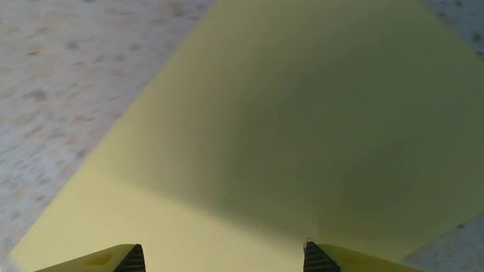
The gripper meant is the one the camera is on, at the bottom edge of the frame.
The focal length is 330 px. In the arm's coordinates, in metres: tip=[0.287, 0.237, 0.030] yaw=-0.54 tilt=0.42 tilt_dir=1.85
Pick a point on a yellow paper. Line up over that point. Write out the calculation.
Yellow paper: at (317, 110)
Spot straight below the gripper: (243, 229)
Offset right in the picture ≈ 0.023 m
Offset up in the picture ≈ 0.042 m
Picture right, in the arm's axes = (cos(yaw), sin(yaw)) = (cos(-0.54), sin(-0.54)) = (0.858, -0.514)
Picture up, in the arm's axes = (-sin(yaw), cos(yaw)) = (0.514, 0.858)
Move = offset right × picture right + offset up × picture up = 0.023 × (0.858, -0.514) + 0.042 × (0.514, 0.858) = (0.041, 0.024) m
Goal = tip + move = (0.287, 0.237) + (0.041, 0.024) = (0.328, 0.261) m
Distance to move = √(0.041² + 0.024²) = 0.048 m
Lined up before moving (within 0.02 m)? 0.048 ≥ 0.02, so no
